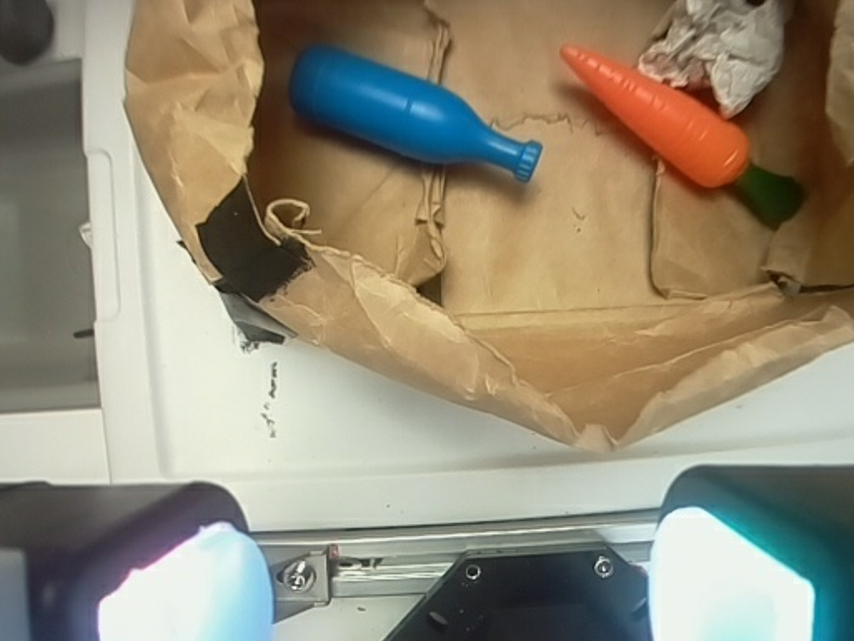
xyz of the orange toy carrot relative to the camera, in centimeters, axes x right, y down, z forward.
[11.6, -8.1, 23.8]
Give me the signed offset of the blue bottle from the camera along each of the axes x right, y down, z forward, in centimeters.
[-3.9, -10.1, 23.5]
